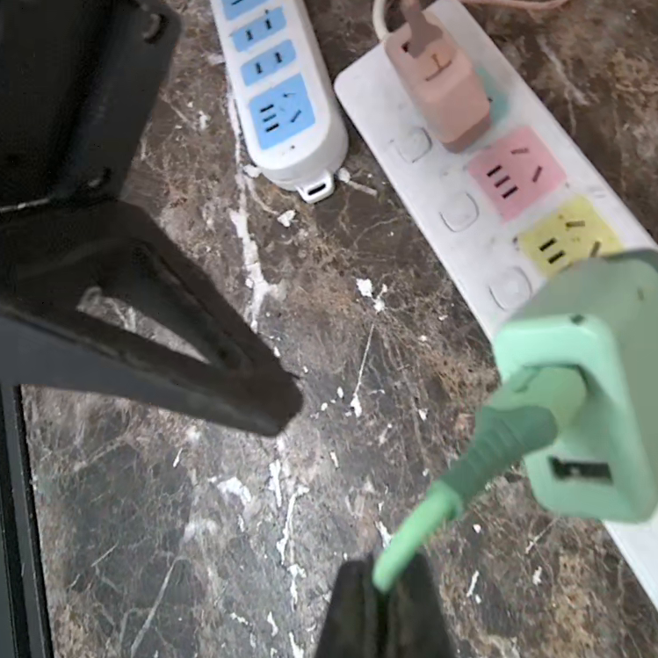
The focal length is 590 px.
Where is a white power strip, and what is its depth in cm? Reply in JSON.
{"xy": [275, 65], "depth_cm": 33.0}
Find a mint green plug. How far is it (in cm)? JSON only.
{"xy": [603, 329], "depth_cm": 10.4}
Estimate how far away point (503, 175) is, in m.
0.271
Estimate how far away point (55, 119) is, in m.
0.135
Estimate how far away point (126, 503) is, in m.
0.313
